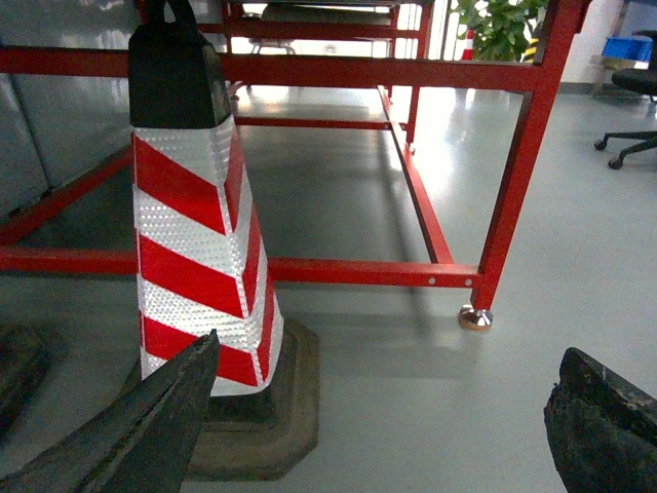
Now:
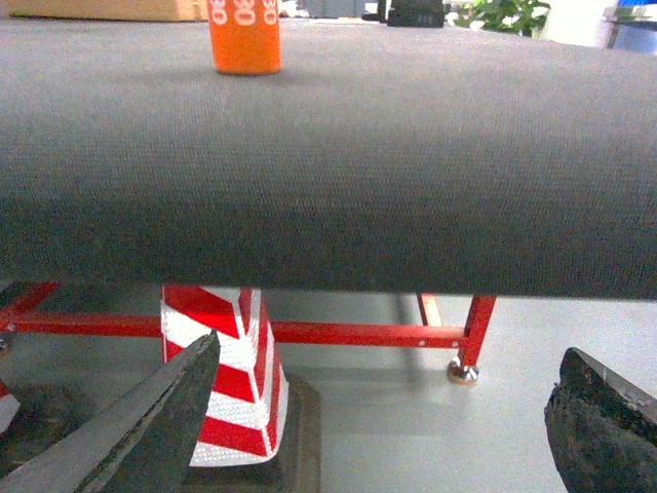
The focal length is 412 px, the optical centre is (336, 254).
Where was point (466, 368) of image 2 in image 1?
[479, 312]
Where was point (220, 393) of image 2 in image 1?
[202, 305]
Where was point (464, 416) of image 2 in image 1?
[476, 361]
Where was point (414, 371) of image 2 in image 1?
[422, 317]
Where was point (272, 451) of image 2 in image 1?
[263, 381]
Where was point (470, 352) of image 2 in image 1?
[484, 295]
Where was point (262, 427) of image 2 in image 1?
[252, 350]
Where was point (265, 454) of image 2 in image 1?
[255, 384]
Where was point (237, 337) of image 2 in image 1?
[223, 234]
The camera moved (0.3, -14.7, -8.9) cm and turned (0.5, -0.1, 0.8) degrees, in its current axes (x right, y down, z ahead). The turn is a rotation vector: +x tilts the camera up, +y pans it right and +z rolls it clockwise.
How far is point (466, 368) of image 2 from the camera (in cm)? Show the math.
In image 1: (479, 312)
Lens distortion: small
With the camera's turn undone = (479, 312) rotated by (-0.5, 0.1, -0.8) degrees = (481, 314)
Parallax in y = 314 - 368 = -54 px
Pixels from centre = 314 - 254 = 60 px
Depth = (focal length * move down - pixels from centre * move ahead) / parallax = (412 * (-14.7) - 60 * (-8.9)) / (-54) = (-6056.4 - (-534)) / (-54) = -5522.4 / (-54) = 102.3 cm
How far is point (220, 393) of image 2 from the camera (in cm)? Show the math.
In image 1: (202, 305)
Lens distortion: small
With the camera's turn undone = (202, 305) rotated by (-0.5, 0.1, -0.8) degrees = (203, 310)
Parallax in y = 310 - 393 = -83 px
Pixels from centre = 310 - 254 = 56 px
Depth = (focal length * move down - pixels from centre * move ahead) / parallax = (412 * (-14.7) - 56 * (-8.9)) / (-83) = (-6056.4 - (-498.4)) / (-83) = -5558 / (-83) = 67.0 cm
